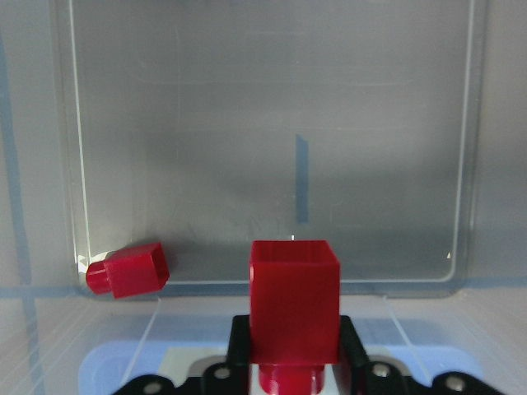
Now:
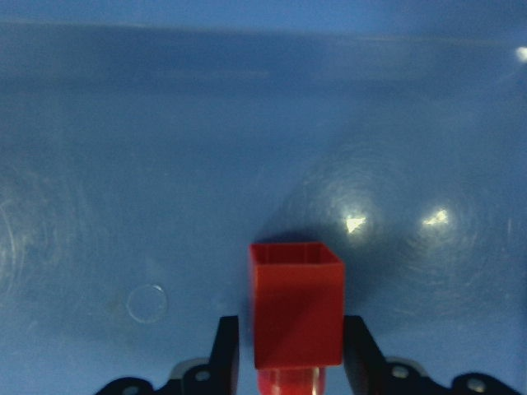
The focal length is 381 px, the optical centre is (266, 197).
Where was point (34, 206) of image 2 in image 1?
out of view
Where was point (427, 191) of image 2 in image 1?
out of view
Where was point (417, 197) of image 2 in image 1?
out of view
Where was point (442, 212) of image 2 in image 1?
out of view
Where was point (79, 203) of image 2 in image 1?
out of view
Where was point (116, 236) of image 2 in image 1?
out of view
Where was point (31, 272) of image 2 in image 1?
out of view
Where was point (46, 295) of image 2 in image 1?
out of view
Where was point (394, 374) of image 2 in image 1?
on the gripper
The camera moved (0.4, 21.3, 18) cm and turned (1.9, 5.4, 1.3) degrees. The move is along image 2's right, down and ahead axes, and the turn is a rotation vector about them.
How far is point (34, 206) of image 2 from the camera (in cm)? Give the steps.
In image 1: out of view, so can't triangulate
Depth ≈ 15.1 cm
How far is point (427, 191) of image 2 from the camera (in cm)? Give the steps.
In image 1: out of view, so can't triangulate
Depth ≈ 16.5 cm
